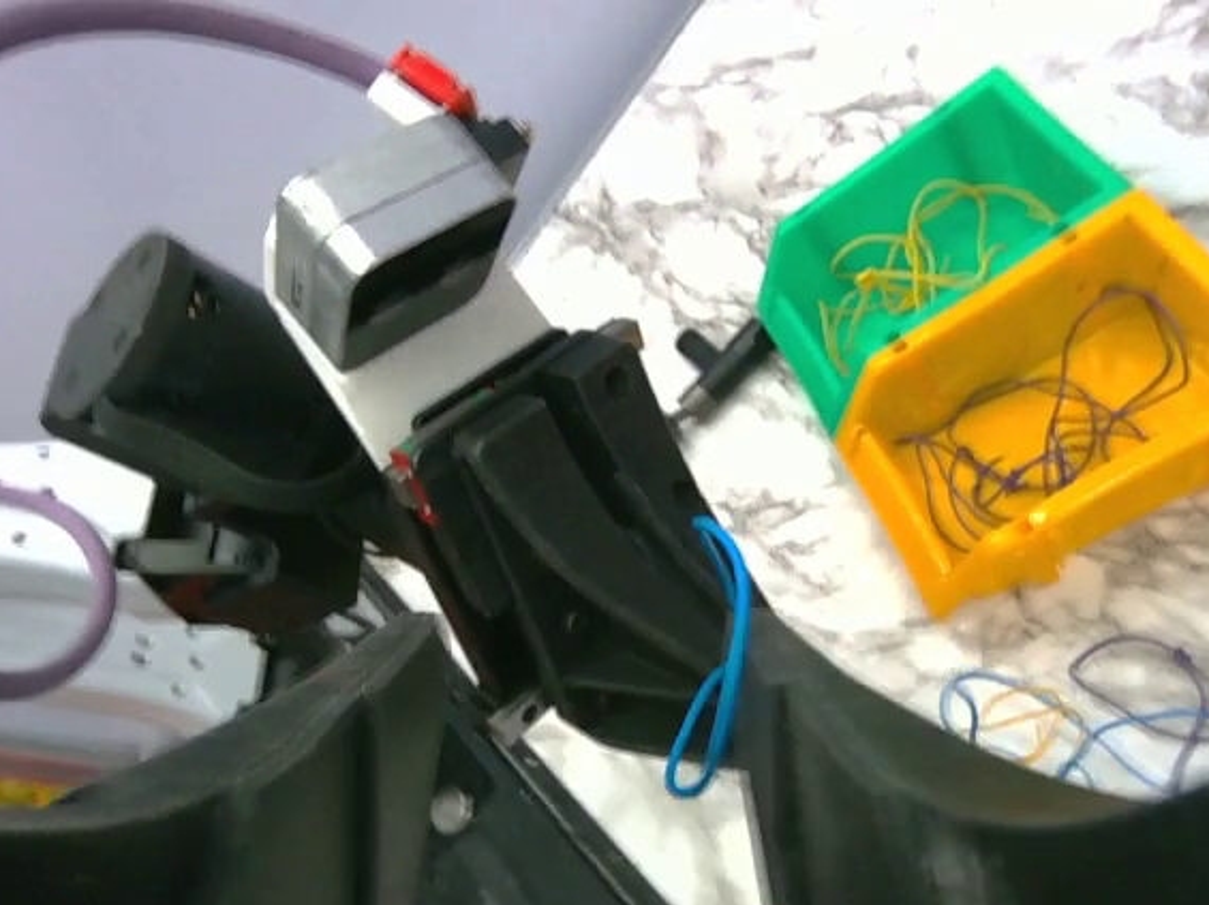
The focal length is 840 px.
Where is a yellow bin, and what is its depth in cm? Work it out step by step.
Position in the image: (991, 364)
Edge pixels: (990, 283), (1141, 516)
Size in the image = sqrt((1141 - 990)^2 + (516 - 283)^2) = 278 px
Actual size ≈ 13.0 cm
Depth = focal length * actual size / size in the image = 840 * 13.0 / 278 = 39.3 cm
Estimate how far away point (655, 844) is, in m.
0.477
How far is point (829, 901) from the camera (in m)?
0.084
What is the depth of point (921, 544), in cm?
40.9
